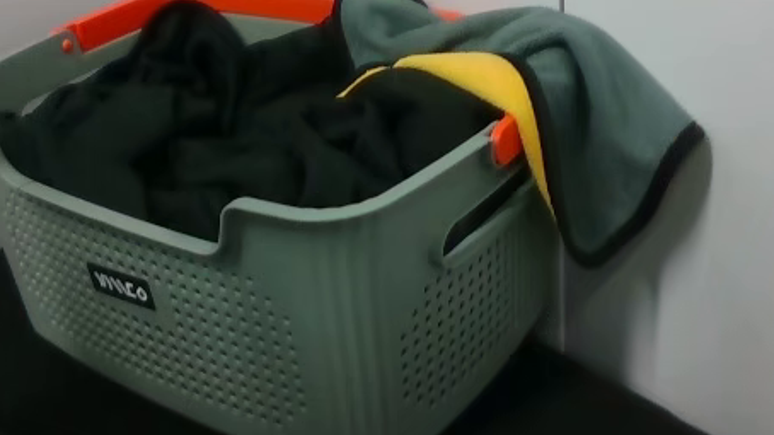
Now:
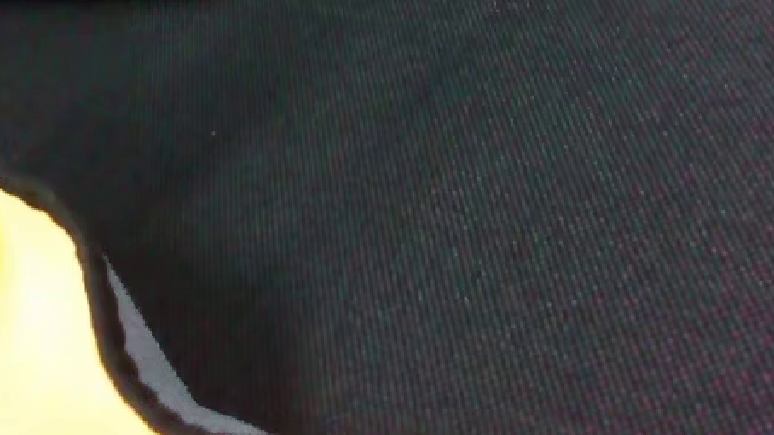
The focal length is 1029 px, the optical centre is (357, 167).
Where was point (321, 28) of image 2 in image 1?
out of view
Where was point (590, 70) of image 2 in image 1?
out of view
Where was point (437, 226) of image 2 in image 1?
out of view
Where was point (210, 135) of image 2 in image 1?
out of view
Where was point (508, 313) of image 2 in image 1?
out of view
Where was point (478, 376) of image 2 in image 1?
out of view
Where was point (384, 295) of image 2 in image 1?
out of view
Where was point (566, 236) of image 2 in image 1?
out of view
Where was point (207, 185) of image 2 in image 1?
out of view
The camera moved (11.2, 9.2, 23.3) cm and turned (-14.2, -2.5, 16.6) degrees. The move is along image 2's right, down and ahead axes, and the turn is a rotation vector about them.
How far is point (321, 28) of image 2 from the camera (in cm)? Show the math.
Same point in image 1: out of view, so can't triangulate
Depth by eye ≈ 35.7 cm
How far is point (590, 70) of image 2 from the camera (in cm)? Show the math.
Same point in image 1: out of view, so can't triangulate
Depth by eye ≈ 29.5 cm
